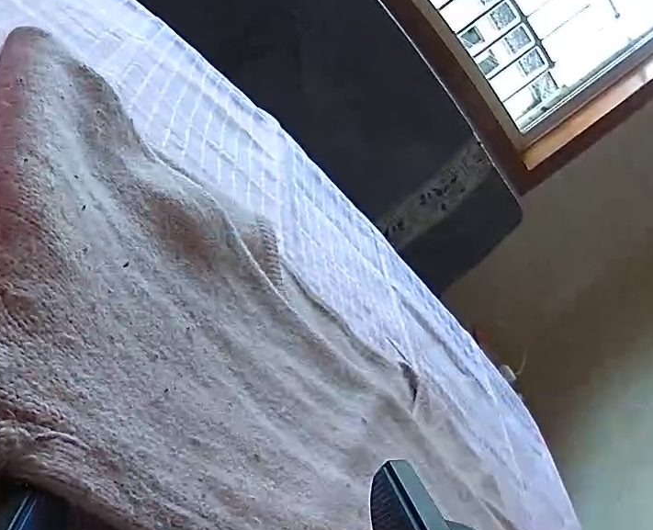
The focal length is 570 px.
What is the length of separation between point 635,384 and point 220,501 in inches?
82.17

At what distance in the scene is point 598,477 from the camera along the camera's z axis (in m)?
1.686

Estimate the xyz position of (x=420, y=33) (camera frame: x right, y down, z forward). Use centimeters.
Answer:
(28.1, -64.3, 147.4)

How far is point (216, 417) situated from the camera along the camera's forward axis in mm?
154

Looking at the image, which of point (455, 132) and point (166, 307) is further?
point (455, 132)

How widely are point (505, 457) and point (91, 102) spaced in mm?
538

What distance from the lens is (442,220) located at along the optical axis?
1.528 m

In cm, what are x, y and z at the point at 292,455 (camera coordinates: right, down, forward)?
(-1.0, 6.1, 17.3)

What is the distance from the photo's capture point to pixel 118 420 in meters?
0.118

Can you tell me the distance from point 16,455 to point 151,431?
0.041 metres

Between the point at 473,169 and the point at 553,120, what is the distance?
56.5cm

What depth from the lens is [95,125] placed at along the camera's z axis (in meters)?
0.190

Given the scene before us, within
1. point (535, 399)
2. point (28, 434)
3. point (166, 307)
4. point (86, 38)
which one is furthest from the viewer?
point (535, 399)

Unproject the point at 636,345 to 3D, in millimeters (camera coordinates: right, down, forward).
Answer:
(1197, 270, 1909)

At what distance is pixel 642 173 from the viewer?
1.809m

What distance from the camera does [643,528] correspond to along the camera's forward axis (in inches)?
57.69

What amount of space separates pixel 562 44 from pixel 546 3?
0.160 m

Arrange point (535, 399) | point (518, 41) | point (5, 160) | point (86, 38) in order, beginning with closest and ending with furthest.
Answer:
point (5, 160), point (86, 38), point (518, 41), point (535, 399)

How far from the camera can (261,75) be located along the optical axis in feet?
4.060

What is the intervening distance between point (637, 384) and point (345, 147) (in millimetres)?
1373

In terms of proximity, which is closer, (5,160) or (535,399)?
(5,160)

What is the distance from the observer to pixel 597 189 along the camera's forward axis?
1823mm

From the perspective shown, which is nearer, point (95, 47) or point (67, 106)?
point (67, 106)
